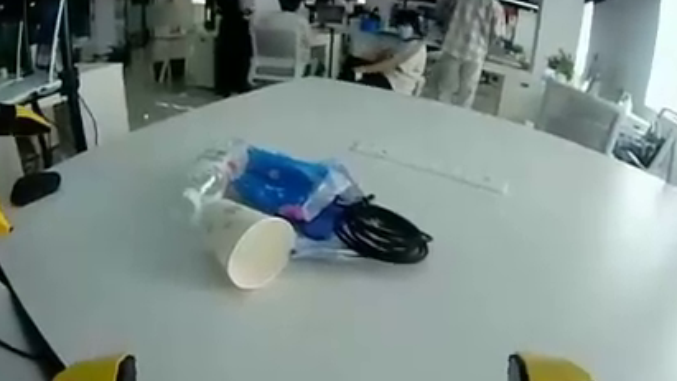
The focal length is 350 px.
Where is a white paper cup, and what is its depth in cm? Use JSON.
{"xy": [251, 241], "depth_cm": 30.8}
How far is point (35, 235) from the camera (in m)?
0.36
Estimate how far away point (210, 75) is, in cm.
419.9
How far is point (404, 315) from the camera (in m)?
0.30
